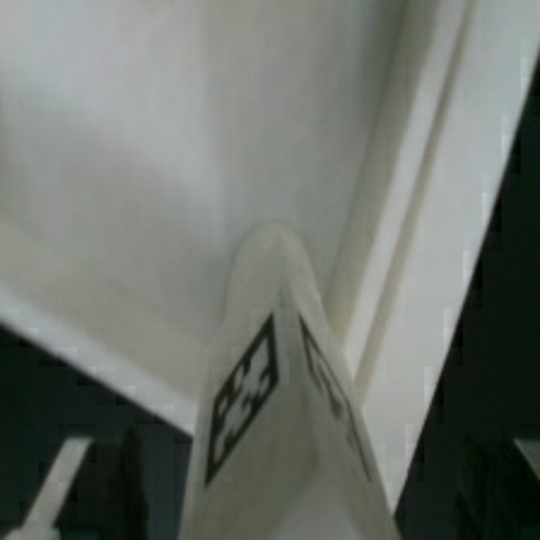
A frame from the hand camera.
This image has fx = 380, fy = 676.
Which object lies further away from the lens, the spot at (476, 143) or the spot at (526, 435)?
The spot at (526, 435), by depth.

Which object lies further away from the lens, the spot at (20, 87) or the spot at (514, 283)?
The spot at (514, 283), by depth.

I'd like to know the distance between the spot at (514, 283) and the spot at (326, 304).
Estimated: 7.5 cm.

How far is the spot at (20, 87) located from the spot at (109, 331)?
Looks like 5.4 cm.

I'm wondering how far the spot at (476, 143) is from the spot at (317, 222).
5.3 cm or so.

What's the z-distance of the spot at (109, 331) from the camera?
I'd say 13.4 cm.

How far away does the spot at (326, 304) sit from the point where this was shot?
It's about 14.4 cm away.

